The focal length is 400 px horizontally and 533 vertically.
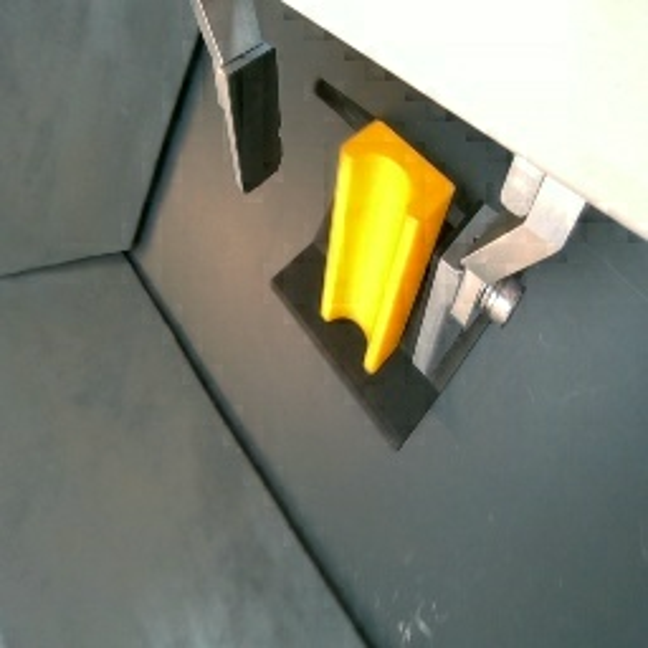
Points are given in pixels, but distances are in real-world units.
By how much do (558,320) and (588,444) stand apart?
5.3cm

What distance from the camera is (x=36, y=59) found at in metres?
0.325

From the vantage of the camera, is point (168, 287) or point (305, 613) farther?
point (168, 287)

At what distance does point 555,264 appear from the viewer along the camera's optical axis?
0.706 feet

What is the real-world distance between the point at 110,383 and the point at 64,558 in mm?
111

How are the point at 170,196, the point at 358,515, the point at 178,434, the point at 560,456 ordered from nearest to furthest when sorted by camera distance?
the point at 560,456 < the point at 358,515 < the point at 178,434 < the point at 170,196

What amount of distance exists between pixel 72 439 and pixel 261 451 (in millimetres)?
168

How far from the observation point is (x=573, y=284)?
0.212m

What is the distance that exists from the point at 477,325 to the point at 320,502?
0.529ft

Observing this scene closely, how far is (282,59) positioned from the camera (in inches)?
11.63

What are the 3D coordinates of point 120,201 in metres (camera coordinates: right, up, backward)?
(-0.189, 0.089, -0.377)

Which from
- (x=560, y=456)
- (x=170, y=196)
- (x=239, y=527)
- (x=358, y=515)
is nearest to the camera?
(x=560, y=456)

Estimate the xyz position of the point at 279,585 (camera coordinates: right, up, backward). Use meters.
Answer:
(-0.029, -0.151, -0.303)

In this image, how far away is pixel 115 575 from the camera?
30.7 cm

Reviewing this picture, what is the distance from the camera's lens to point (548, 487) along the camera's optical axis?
0.226 meters

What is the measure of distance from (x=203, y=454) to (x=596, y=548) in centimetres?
27.9

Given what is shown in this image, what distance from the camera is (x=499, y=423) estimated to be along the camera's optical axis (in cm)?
23.7

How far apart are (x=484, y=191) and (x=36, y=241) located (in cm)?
40.9

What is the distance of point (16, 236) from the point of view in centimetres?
38.6

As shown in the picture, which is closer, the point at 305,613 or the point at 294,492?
the point at 305,613

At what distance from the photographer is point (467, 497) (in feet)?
0.826

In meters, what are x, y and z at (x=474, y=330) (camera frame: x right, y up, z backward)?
(0.094, -0.003, -0.234)
